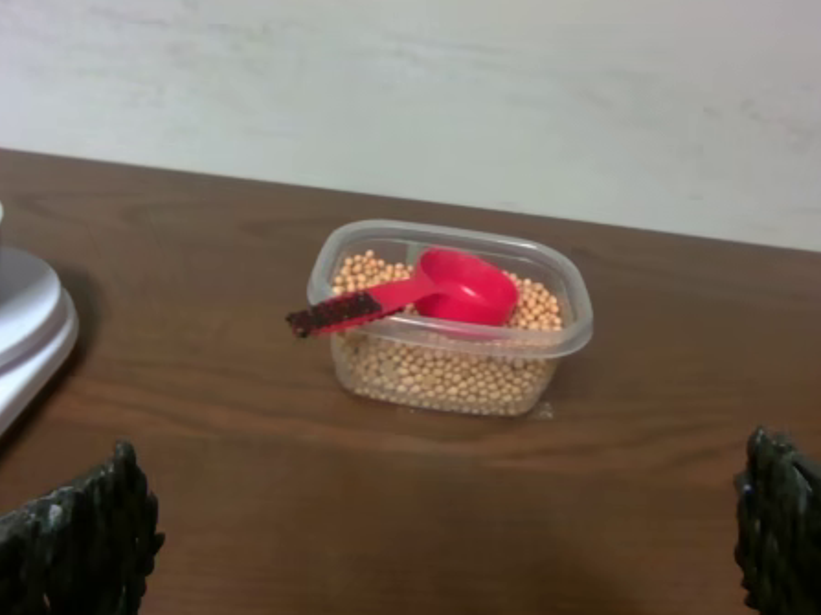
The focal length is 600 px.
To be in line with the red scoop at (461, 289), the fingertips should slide 1.5 centimetres right.
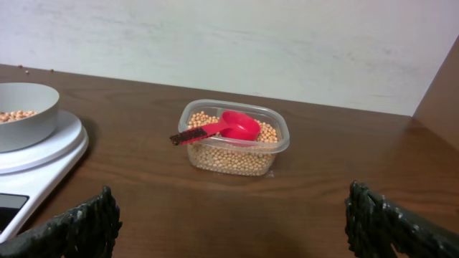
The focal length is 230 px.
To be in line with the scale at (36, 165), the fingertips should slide 23.3 centimetres left.
